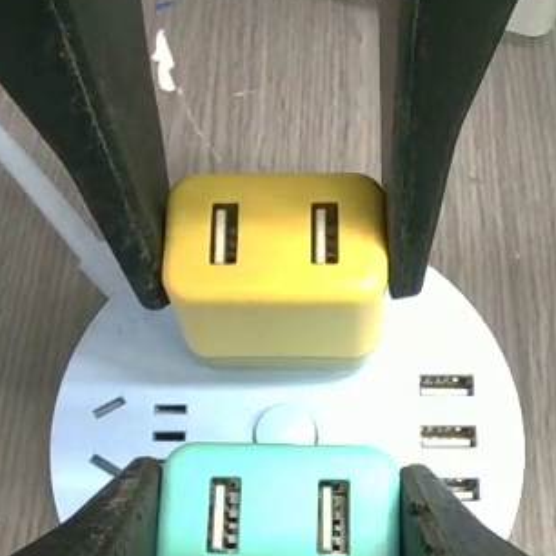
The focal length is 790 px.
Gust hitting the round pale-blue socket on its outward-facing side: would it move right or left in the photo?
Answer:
right
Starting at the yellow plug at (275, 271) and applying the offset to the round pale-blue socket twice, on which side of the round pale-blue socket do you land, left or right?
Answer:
left
